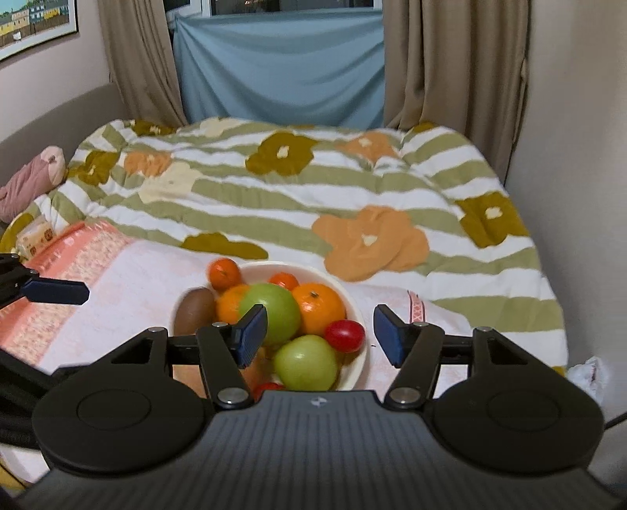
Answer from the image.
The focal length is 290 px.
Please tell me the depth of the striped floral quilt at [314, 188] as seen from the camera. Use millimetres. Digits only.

818

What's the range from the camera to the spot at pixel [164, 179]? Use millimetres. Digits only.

940

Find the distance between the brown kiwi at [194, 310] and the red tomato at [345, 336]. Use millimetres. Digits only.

142

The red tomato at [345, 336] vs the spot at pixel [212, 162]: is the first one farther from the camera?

nope

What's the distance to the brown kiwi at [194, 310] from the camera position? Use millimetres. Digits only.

255

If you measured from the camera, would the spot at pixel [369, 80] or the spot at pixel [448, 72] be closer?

spot at pixel [448, 72]

